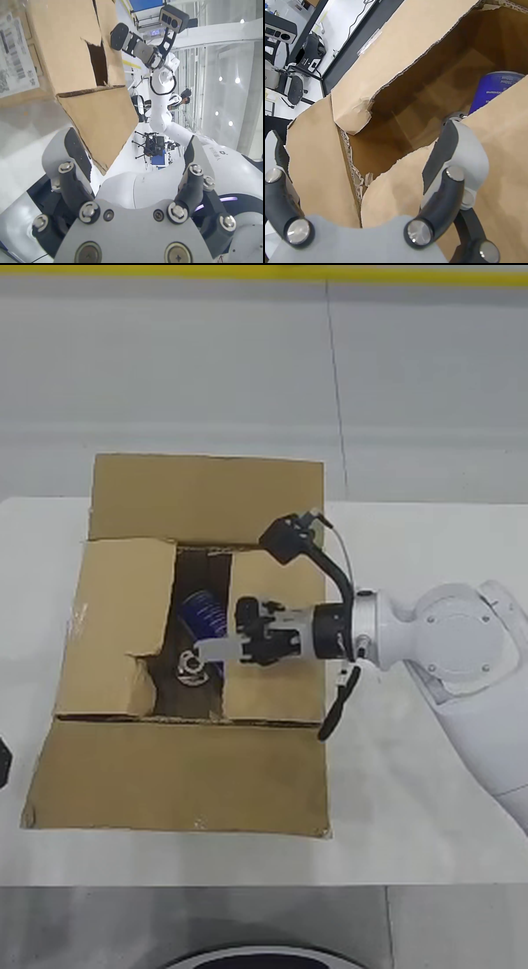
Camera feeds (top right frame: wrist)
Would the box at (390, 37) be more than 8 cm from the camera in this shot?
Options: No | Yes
Yes
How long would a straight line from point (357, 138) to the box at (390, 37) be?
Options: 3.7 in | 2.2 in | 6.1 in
6.1 in
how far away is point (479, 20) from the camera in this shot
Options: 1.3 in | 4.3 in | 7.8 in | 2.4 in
7.8 in
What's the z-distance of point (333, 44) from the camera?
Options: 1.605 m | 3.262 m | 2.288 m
1.605 m
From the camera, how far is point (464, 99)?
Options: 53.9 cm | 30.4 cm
30.4 cm
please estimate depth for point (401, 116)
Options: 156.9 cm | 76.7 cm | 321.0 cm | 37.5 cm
37.5 cm
